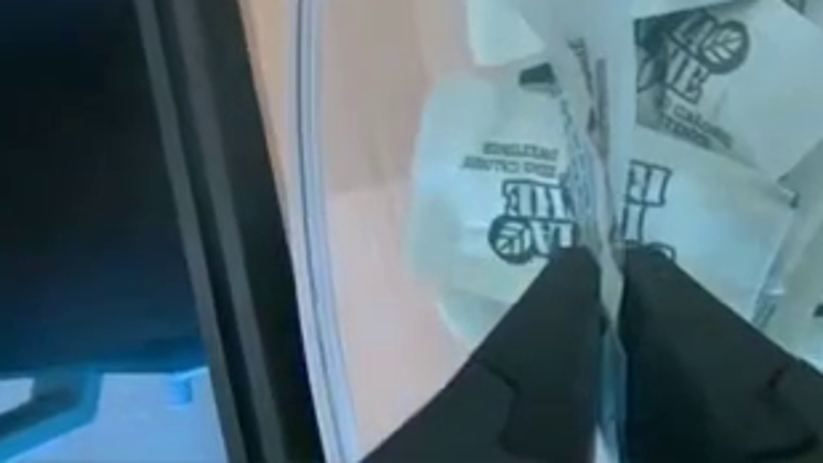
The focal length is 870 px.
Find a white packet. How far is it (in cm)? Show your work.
Location: (752, 81)
Endpoints: (667, 19), (816, 143)
Span in pixels = √((816 − 667)² + (143 − 19)²) = 194 px
True span ≈ 2.9 cm
Depth = focal length × true span / span in pixels = 870 × 2.9 / 194 = 13.0 cm
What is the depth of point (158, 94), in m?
0.211
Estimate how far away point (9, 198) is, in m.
0.542
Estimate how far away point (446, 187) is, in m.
0.142
